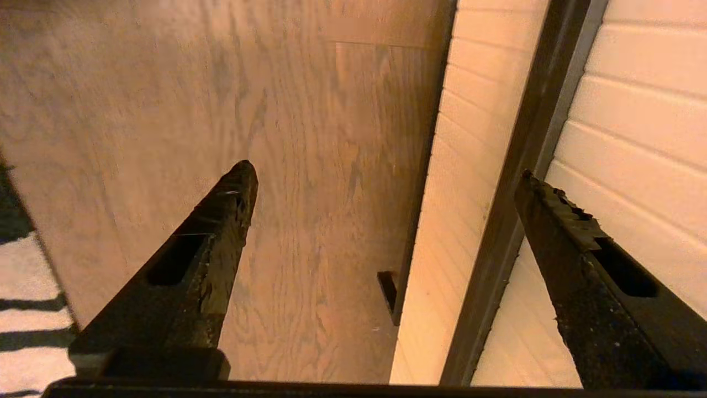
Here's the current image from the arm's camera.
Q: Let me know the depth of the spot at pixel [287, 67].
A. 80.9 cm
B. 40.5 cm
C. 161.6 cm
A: B
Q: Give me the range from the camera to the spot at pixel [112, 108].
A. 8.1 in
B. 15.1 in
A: B
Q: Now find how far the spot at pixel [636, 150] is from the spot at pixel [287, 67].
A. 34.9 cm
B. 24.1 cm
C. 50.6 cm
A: A
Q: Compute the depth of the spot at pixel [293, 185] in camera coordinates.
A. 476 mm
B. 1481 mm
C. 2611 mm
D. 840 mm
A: A
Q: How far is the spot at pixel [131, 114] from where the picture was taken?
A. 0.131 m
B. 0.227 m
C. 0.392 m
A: C
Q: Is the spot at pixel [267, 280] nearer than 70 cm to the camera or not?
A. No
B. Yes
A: B
